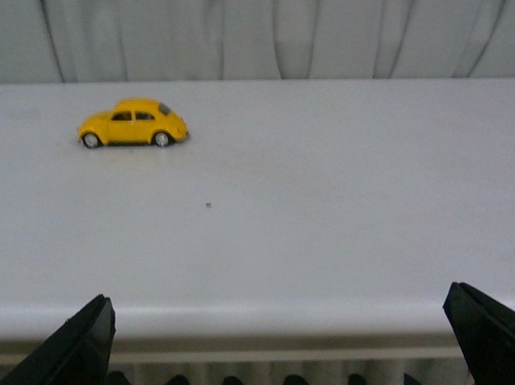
To fit around the toy, the fingers should spread 5 cm.
The object referred to as the toy is roughly 12 cm long.
